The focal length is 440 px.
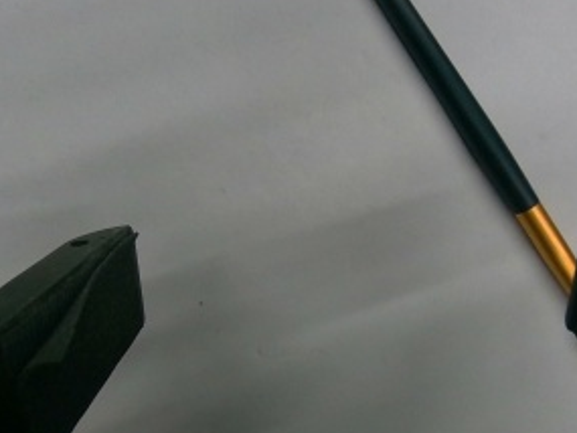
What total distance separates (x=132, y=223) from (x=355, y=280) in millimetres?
62

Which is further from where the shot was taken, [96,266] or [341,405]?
[341,405]

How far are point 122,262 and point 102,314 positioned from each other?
1.1 centimetres

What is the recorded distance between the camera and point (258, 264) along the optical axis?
0.397 ft

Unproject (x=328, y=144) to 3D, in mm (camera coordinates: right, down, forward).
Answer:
(11, -20, 121)

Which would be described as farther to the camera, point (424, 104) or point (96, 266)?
point (424, 104)

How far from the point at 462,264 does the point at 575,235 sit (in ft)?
0.12

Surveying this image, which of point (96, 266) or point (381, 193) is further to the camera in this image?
point (381, 193)

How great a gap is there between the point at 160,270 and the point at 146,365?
0.085ft

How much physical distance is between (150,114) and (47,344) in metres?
0.07

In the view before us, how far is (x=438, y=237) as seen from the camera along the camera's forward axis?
0.407 ft

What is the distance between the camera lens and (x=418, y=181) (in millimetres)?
123

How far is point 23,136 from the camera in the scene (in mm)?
116

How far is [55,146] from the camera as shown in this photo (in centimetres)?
11.7

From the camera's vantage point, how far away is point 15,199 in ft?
0.38

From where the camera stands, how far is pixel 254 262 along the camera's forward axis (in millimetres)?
121

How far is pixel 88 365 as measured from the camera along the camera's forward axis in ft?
0.23

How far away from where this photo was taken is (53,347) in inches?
2.49

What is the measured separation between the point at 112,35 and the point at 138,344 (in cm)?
8.2

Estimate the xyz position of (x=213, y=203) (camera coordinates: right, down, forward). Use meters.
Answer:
(-0.020, -0.003, 0.120)

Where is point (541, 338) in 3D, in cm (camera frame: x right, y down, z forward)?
(7.6, 3.7, 12.7)
